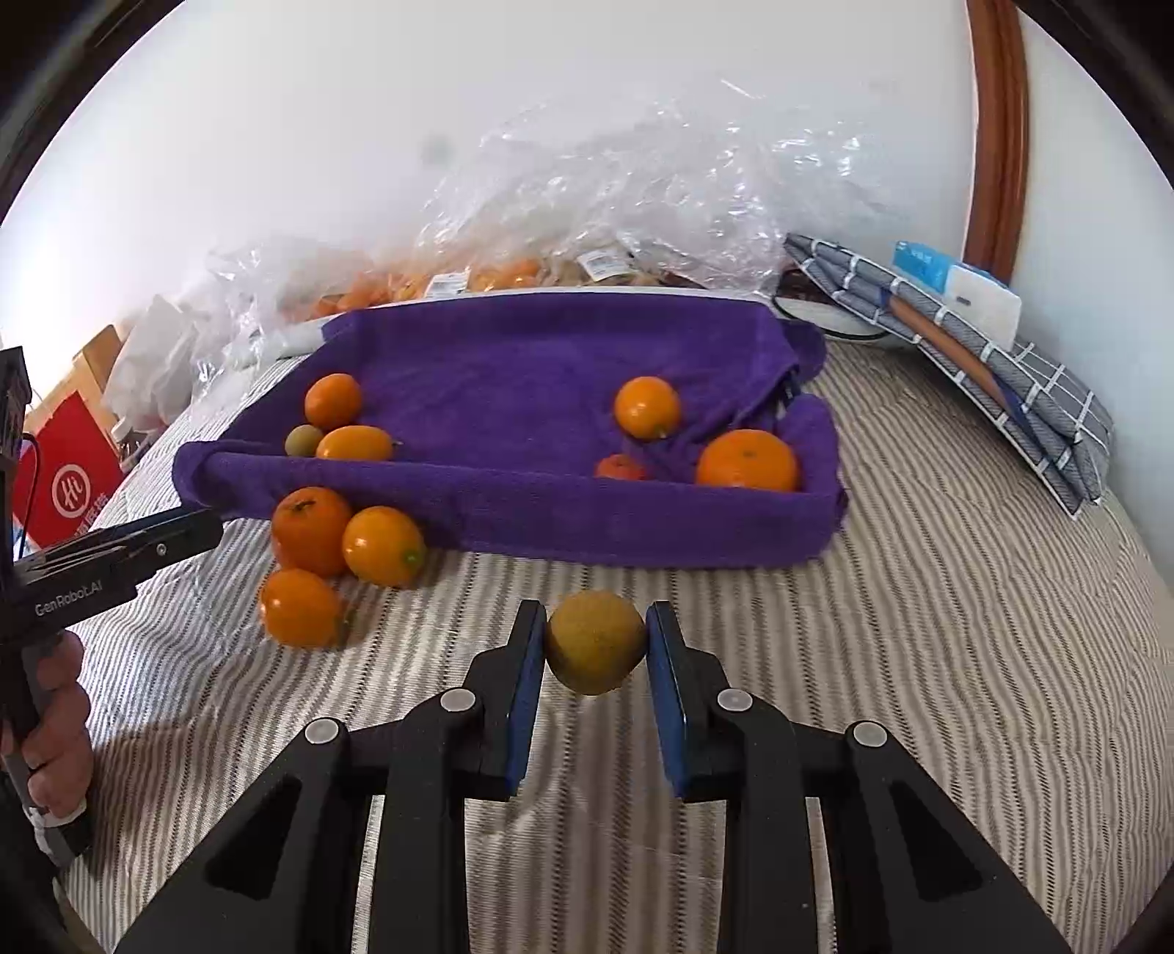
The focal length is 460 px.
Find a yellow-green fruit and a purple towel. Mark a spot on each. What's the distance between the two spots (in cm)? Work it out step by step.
Yellow-green fruit: pixel (596, 637), depth ≈ 10.5 cm
Purple towel: pixel (495, 392), depth ≈ 27.6 cm
Offset across the image ≈ 11.9 cm
Depth offset = 27.6 - 10.5 = 17.1 cm
Total distance = sqrt(offset across the image^2 + depth offset^2) = sqrt(11.9^2 + 17.1^2) = 20.8 cm
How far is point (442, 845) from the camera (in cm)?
4.5
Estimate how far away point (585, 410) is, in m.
0.25
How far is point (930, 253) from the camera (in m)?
0.30
